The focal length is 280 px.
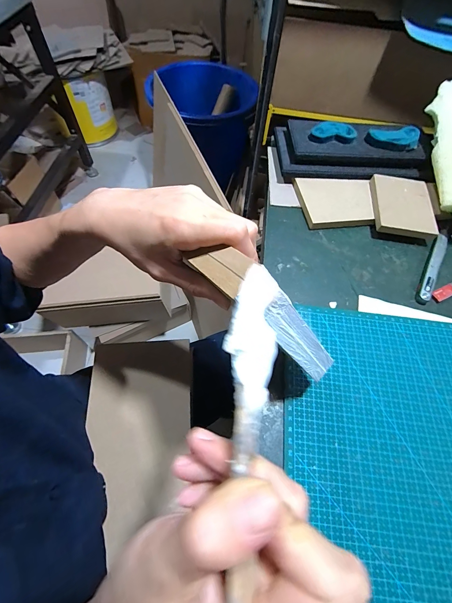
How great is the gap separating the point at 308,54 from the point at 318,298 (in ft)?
1.77

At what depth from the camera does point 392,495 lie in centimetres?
24.4

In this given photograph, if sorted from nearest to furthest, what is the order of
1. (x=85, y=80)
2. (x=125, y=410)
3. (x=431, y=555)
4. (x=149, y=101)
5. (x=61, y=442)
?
(x=431, y=555), (x=61, y=442), (x=125, y=410), (x=149, y=101), (x=85, y=80)

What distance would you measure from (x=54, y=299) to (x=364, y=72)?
0.92 metres

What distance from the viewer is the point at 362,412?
0.909 feet

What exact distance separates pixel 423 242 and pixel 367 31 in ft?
1.54

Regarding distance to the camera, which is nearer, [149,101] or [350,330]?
[350,330]

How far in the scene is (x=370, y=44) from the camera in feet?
1.78

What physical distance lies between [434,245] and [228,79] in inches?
51.48

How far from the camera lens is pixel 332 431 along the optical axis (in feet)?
0.88

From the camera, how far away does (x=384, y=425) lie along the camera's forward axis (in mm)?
272

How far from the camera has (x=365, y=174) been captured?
43.4 centimetres

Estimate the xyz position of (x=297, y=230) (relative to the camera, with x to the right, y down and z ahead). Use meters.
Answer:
(0.104, -0.102, 0.397)

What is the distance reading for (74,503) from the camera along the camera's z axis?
0.951ft

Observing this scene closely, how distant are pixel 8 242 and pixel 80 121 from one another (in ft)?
5.33

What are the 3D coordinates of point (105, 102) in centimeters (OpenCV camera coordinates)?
(-66.0, -108.8, 150.7)

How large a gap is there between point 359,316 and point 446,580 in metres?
0.23

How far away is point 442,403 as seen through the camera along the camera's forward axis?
28.6 centimetres

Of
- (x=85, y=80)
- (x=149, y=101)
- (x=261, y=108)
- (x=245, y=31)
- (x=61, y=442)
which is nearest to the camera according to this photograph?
(x=61, y=442)

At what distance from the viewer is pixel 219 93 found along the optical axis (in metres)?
1.30

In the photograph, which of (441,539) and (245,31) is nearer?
(441,539)

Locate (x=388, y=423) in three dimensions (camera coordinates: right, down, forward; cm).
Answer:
(16.2, 12.1, 27.3)

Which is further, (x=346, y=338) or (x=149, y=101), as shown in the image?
(x=149, y=101)
